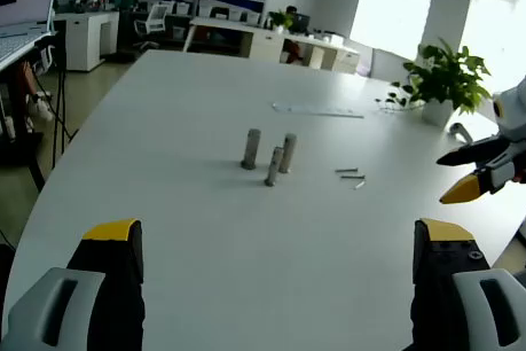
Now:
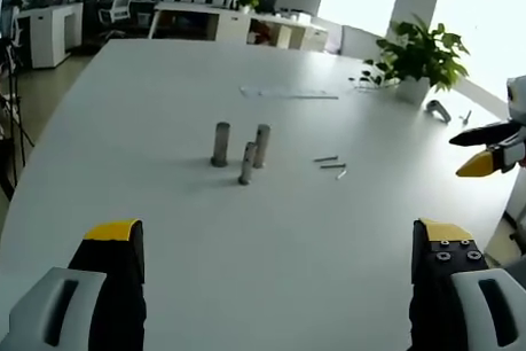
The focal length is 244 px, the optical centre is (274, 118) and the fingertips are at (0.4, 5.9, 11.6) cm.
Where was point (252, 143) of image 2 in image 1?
[280, 148]
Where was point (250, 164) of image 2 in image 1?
[276, 168]
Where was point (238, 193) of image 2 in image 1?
[263, 194]
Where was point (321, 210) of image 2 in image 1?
[337, 214]
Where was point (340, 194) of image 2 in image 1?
[358, 203]
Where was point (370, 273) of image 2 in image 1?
[377, 274]
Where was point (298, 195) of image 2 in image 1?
[317, 200]
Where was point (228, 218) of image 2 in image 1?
[251, 213]
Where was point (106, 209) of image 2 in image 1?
[132, 201]
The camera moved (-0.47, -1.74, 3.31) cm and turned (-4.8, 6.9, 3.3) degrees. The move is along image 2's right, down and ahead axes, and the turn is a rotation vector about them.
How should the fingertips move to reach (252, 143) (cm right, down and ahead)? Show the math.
Match in image 1: (280, 148)
Lens distortion: small
With the camera's turn undone = (280, 148) rotated by (4.8, -6.9, -3.3) degrees = (252, 128)
Shift in y = 128 - 143 = -15 px
Pixels from centre = 128 - 118 = 10 px
Depth = (focal length · move down - pixels from centre · move ahead) / shift = (244 · (-1.74) - 10 · 3.31) / (-15) = (-424.56 - 33.1) / (-15) = -457.66 / (-15) = 30.5 cm
Right of the camera = (x - centre x) · depth / focal length = (252 - 274) · 30.5 / 244 = -2.8 cm
Down from the camera = (y - centre y) · depth / focal length = (143 - 118) · 30.5 / 244 = 3.1 cm
Offset = (right, down, depth) - fingertips = (-2.8, 3.1, 30.5) - (0.4, 5.9, 11.6) = (-3.2, -2.8, 18.9) cm
Between the fingers? no
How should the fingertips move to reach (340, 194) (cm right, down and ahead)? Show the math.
Match in image 1: (358, 203)
Lens distortion: too large to triangulate
Depth by eye ≈ 34.2 cm
Right of the camera ≈ 10.0 cm
Down from the camera ≈ 11.4 cm
Offset = (right, down, depth) - fingertips = (10.0, 11.4, 34.2) - (0.4, 5.9, 11.6) = (9.6, 5.5, 22.6) cm
Between the fingers? no
